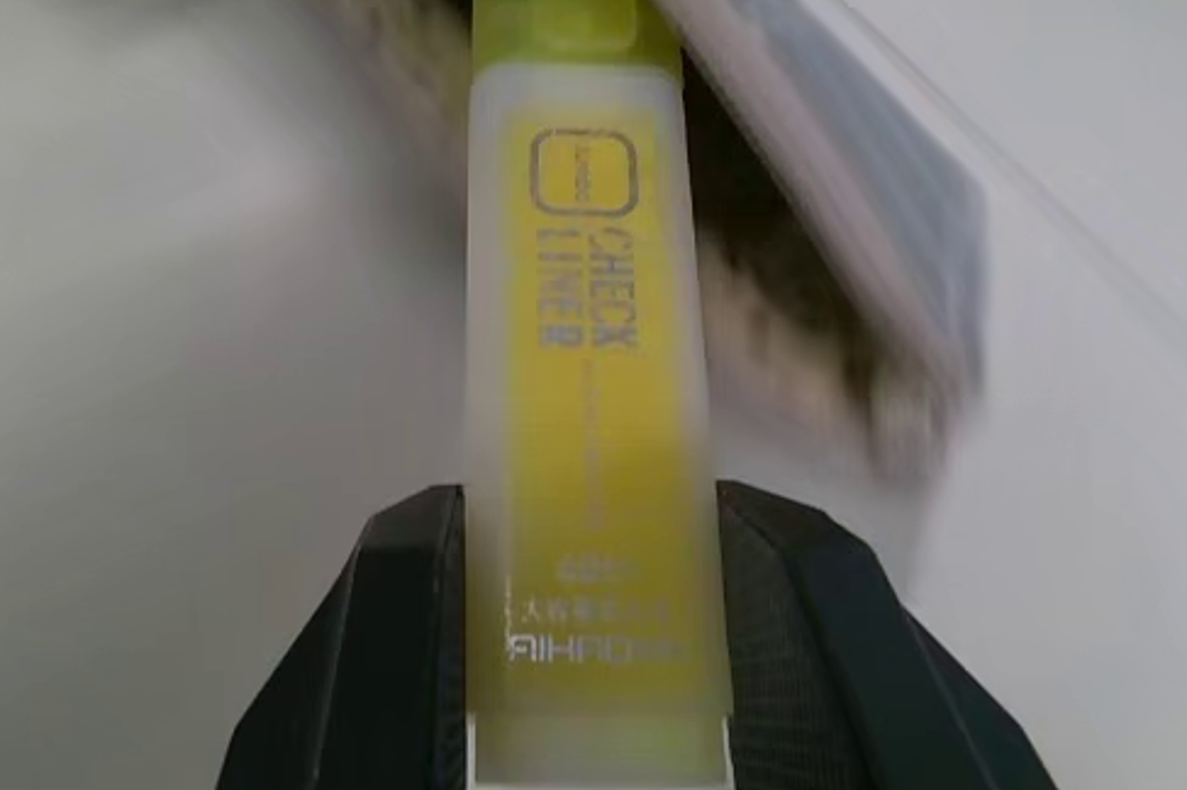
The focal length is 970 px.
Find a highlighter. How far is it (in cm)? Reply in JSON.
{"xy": [591, 362], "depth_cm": 9.6}
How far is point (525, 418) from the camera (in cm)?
9.4
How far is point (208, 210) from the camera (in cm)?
16.8
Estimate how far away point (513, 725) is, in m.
0.08
